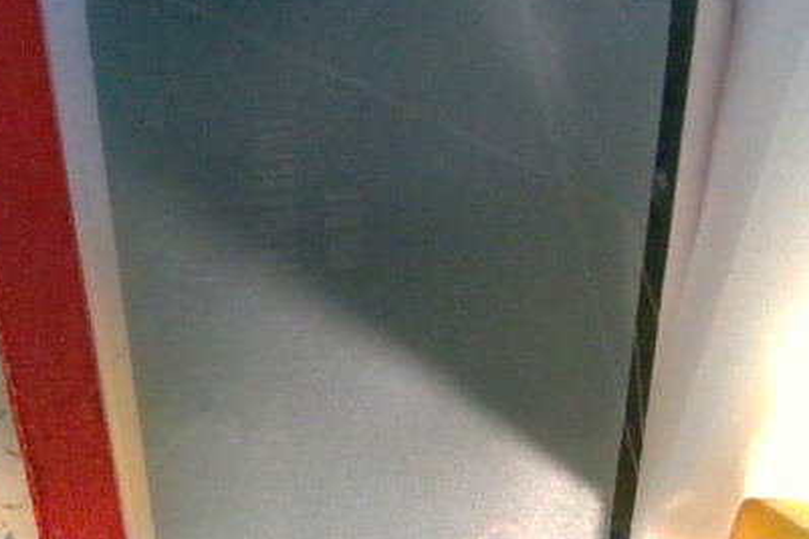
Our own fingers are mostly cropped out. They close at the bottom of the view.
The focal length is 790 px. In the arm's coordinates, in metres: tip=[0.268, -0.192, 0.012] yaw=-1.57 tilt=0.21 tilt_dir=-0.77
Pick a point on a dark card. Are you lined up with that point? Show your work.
Dark card: at (366, 311)
Going straight down, the gripper lands at: (335, 537)
Error right in the image ~ 0.003 m
Error up in the image ~ 0.030 m
Image right, in the arm's axes = (cos(yaw), sin(yaw)) = (cos(-1.57), sin(-1.57)) = (0.001, -1.000)
Image up, in the arm's axes = (-sin(yaw), cos(yaw)) = (1.000, 0.001)
Move = error right * image right + error up * image up = 0.003 * (0.001, -1.000) + 0.030 * (1.000, 0.001) = (0.030, -0.003) m
New position = tip + move = (0.268, -0.192) + (0.030, -0.003) = (0.298, -0.195) m
Length of the move = sqrt(0.030**2 + (-0.003)**2) = 0.030 m
Lined up (within 0.02 m)? 0.030 >= 0.02, so no
